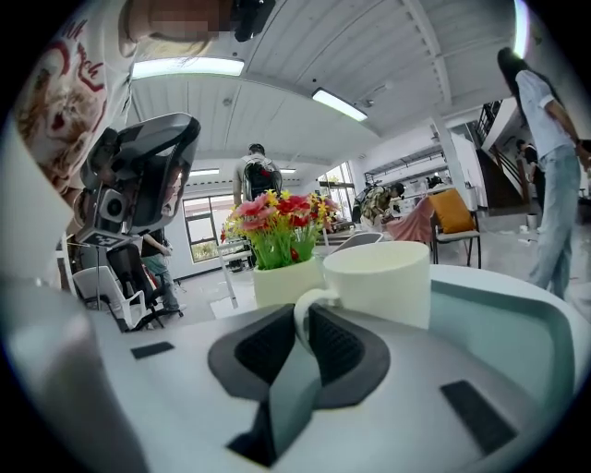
[request] The point at (188, 206) — depth (feet)? Format: JSON
[reply] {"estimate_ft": 13.1}
[request] If I'm looking through this camera, how far away is the point at (277, 128) (feet)? Format: JSON
[reply] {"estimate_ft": 8.1}
[request] Depth to the point at (198, 193), please. Report lengths in feet. Format: JSON
[reply] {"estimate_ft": 13.4}
[request] Please report the distance between the lens and the point at (367, 155). Report lengths in feet. Format: JSON
[reply] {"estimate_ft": 18.1}
[request] which one closer to camera, the point at (310, 127) or the point at (194, 244)? Format: JSON
[reply] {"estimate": "point at (310, 127)"}
